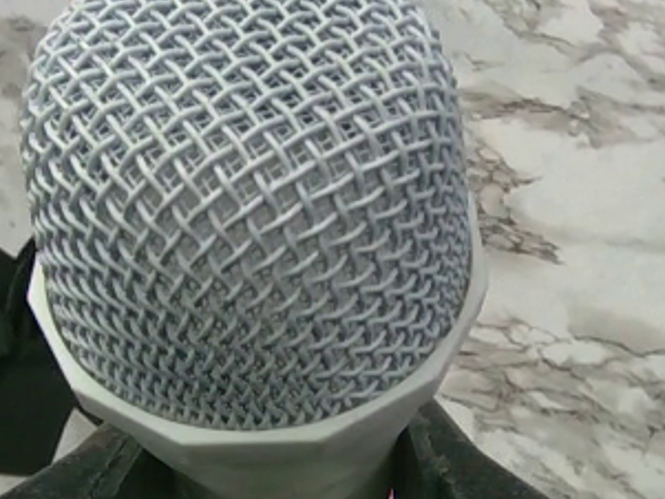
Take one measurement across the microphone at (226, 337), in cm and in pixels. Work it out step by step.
Physical size ≈ 4.4 cm
Edge pixels: (52, 346), (469, 326)
Apparent size = sqrt((469 - 52)^2 + (346 - 326)^2) = 417 px
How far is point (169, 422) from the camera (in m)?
0.088
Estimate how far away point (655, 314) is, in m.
0.473
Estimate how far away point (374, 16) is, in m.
0.082
